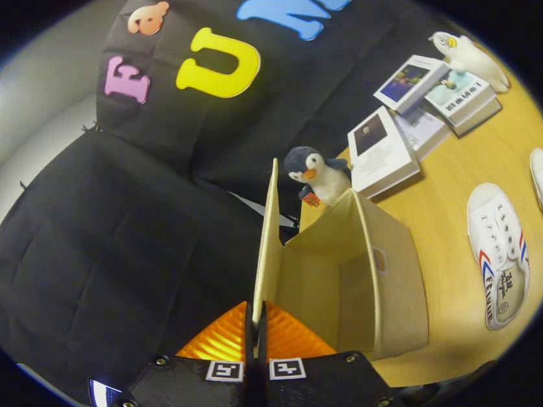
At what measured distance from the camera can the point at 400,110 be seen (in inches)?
14.74

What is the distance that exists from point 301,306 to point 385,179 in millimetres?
327

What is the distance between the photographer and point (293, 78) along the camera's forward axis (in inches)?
25.12

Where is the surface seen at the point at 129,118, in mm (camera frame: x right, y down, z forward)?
(-742, -550, 870)

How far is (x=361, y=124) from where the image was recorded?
57.1 centimetres

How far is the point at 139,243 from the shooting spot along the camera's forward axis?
0.773 metres

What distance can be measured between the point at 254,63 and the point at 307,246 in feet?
2.339

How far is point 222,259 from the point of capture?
37.11 inches

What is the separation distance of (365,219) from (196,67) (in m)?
0.847

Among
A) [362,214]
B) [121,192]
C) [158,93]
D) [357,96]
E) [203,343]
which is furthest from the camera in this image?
[121,192]

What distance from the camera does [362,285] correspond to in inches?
14.49

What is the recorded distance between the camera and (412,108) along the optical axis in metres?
0.357

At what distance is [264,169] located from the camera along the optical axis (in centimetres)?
101.1

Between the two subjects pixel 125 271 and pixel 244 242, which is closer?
pixel 125 271

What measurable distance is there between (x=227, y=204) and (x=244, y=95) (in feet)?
2.059

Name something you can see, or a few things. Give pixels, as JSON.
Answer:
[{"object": "storage box lid", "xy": [267, 244]}, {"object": "tabletop", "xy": [450, 191]}]

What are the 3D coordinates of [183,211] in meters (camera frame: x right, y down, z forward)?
(-0.425, 0.041, 0.976)
